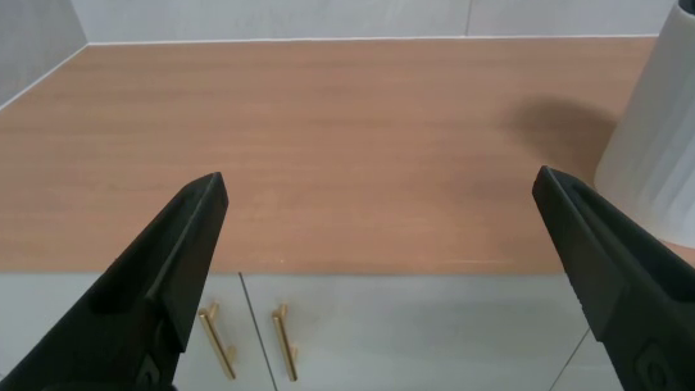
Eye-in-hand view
Can you tell if the surface at (650,219) is closer to the camera than the surface at (376,390)?
a. No
b. Yes
Answer:
b
Under 1000 millimeters from the camera, the surface at (5,141)?
a. No
b. Yes
Answer:
b
Can you tell me which is farther away, the surface at (221,378) or the surface at (7,295)?
a. the surface at (7,295)
b. the surface at (221,378)
Answer:
b
Need depth of the surface at (641,130) from the camera.
a. 238 millimeters
b. 634 millimeters
c. 389 millimeters
Answer:
c
The surface at (295,262): more than 300 millimeters from the lens or not?
a. No
b. Yes
Answer:
b
How far apart, point to point, are the surface at (650,219) and the surface at (641,130)?
a. 90 millimeters
b. 54 millimeters
Answer:
a
